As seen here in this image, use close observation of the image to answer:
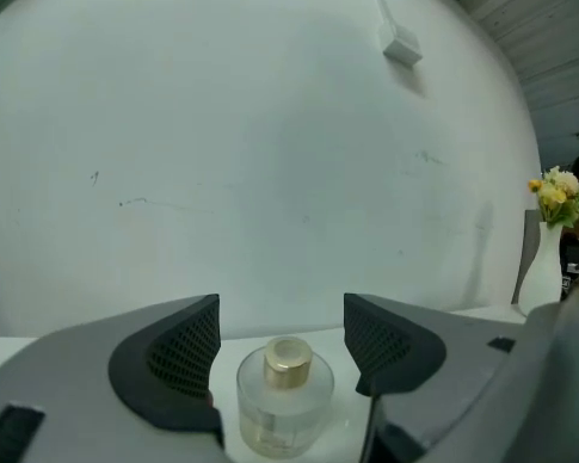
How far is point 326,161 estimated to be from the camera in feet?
0.803

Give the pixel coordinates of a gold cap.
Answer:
(288,356)

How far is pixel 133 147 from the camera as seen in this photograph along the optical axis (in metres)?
0.182

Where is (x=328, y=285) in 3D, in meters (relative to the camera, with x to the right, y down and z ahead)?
(0.059, 0.083, 0.268)

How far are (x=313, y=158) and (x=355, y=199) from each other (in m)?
0.090

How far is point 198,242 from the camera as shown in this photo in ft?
0.720

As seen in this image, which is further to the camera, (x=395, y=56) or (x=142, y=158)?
(x=395, y=56)

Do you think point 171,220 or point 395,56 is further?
point 395,56

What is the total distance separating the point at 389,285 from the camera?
29.8 cm

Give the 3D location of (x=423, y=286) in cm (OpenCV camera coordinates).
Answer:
(27.5, 12.2, 32.3)

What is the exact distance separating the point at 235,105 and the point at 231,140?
53mm

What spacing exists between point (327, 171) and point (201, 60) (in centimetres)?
26.2

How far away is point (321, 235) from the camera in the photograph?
256 mm

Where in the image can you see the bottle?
[282, 403]

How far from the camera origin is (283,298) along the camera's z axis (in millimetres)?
254

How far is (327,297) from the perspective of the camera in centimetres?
27.0

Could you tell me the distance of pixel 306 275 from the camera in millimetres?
258

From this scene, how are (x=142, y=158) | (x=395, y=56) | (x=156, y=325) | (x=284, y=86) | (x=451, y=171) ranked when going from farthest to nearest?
(x=451, y=171)
(x=395, y=56)
(x=284, y=86)
(x=142, y=158)
(x=156, y=325)

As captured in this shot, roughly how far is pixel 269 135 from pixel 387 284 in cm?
31.2
